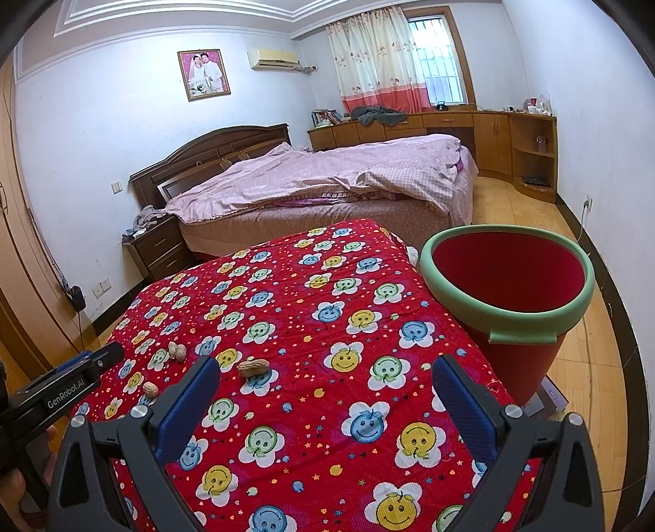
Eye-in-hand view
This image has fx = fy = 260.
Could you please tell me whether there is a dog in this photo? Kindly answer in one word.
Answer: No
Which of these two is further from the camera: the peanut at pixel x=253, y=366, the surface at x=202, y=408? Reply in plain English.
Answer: I think the peanut at pixel x=253, y=366.
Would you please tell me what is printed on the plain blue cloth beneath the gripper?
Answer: The cloth is actually red, and it is printed with smiling flowers.
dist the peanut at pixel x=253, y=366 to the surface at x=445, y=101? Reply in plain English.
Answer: About 375.2 cm.
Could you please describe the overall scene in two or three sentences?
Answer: This is a bedroom with a wooden bed covered in pink bedding, a wooden nightstand, and a long wooden desk and cabinet near a curtained window. In the foreground, a dark gripper with blue pads reaches over a red cloth printed with smiling flowers, on which a few small tan objects are lying. A large red bin with a green rim stands to the right on the light wooden floor.
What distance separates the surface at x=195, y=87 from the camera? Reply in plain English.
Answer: Maybe 194.4 cm.
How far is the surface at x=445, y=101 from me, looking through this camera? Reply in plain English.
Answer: That's 269.0 cm.
